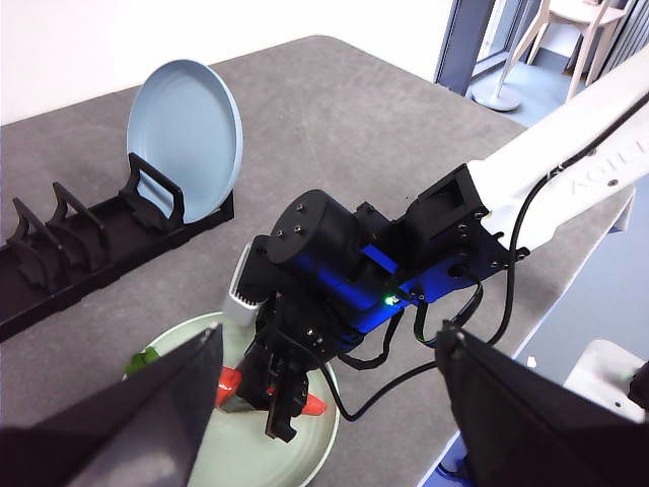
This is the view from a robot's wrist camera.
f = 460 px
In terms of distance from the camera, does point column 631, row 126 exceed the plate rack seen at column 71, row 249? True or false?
False
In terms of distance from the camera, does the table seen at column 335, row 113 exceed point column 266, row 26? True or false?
False
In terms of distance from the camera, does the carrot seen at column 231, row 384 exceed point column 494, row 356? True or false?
True
